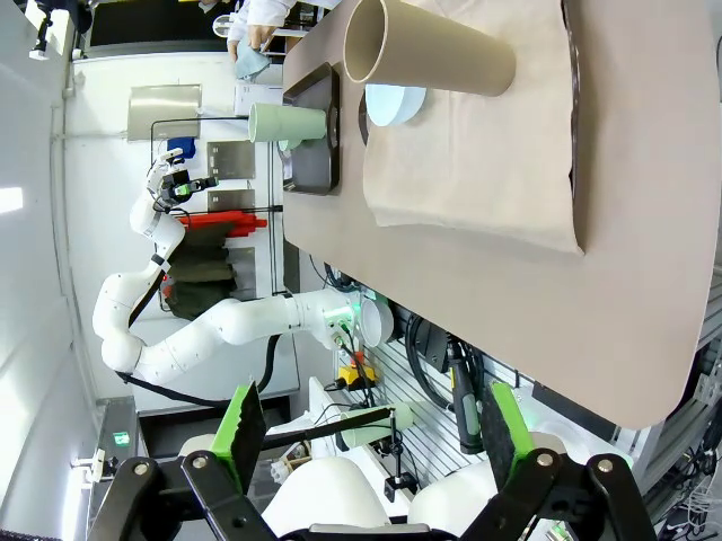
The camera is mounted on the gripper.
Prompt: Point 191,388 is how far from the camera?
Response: 424.9 cm.

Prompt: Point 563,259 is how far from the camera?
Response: 35.5 cm.

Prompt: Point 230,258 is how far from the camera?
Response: 442.3 cm.

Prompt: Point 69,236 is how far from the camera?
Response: 364.1 cm.

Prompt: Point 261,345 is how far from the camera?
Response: 457.9 cm.

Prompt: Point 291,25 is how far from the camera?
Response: 283.9 cm.

